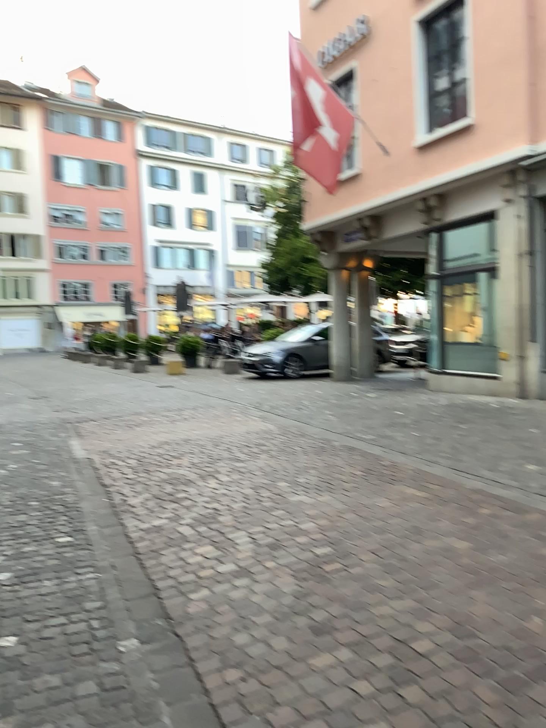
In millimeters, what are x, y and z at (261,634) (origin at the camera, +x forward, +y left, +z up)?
(2584, 44, -1188)

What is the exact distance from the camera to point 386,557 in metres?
3.30

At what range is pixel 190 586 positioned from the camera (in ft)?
10.3

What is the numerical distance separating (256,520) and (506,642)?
6.53ft

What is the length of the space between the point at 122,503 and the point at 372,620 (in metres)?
2.65

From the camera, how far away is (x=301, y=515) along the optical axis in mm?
4141

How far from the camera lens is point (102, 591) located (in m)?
3.15

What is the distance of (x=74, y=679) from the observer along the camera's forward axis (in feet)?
7.63

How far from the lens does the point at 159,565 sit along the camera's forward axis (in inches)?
135

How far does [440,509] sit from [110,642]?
93.8 inches

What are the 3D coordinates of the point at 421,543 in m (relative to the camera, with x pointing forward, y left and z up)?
(3.48, -0.86, -1.08)

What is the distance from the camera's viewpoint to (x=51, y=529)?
4.19 m

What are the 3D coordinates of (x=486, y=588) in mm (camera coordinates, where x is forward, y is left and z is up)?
(2855, -1012, -1098)

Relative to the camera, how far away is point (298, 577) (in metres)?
3.13

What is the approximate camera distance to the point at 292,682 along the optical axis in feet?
7.29
